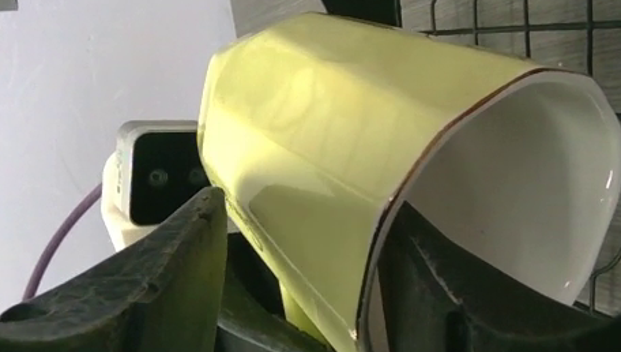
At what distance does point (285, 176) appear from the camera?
0.131m

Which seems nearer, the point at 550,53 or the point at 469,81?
the point at 469,81

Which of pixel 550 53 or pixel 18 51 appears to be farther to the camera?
pixel 18 51

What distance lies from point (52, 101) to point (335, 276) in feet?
2.314

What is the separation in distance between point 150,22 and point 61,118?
0.168m

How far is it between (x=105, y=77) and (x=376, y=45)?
0.684 metres

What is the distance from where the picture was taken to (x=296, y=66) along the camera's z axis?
14.3 cm

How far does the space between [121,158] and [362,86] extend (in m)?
0.156

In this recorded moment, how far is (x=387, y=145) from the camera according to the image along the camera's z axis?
0.110m

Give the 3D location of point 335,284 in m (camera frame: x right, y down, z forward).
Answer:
(0.005, 0.021, 0.115)

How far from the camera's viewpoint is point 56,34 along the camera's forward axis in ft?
2.381

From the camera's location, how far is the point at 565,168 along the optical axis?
146 mm

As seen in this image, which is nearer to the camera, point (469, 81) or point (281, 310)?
point (469, 81)

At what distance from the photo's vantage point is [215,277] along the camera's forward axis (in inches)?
4.86

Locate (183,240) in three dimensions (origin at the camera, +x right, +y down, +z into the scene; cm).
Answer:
(-2.3, 1.2, 10.8)

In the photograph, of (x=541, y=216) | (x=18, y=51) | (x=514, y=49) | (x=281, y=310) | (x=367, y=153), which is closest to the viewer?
(x=367, y=153)

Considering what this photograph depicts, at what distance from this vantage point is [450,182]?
166 millimetres

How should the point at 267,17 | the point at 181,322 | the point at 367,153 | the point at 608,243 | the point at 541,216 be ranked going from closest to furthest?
1. the point at 181,322
2. the point at 367,153
3. the point at 541,216
4. the point at 608,243
5. the point at 267,17

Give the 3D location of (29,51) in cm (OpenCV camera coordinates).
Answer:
(-34.6, -15.4, 71.5)

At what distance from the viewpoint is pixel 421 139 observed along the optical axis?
104 millimetres

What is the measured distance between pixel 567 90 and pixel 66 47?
2.363 ft

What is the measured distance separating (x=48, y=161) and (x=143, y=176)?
551mm

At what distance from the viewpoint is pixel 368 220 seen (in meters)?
0.108
